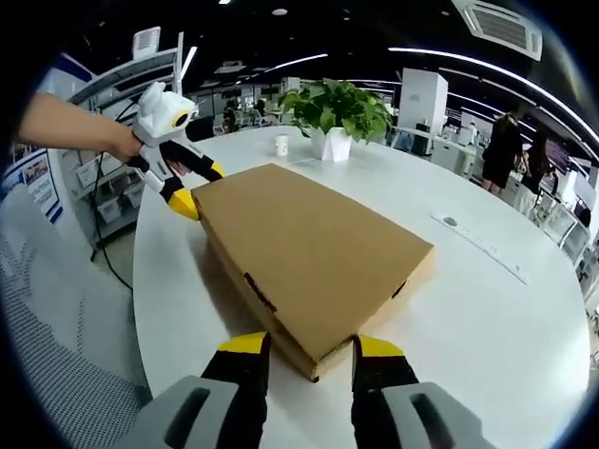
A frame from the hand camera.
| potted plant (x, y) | (337, 115) |
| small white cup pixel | (282, 144) |
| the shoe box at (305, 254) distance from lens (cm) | 15 |
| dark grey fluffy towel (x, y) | no dark grey fluffy towel in view |
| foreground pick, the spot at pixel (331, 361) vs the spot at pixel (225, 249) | spot at pixel (331, 361) |
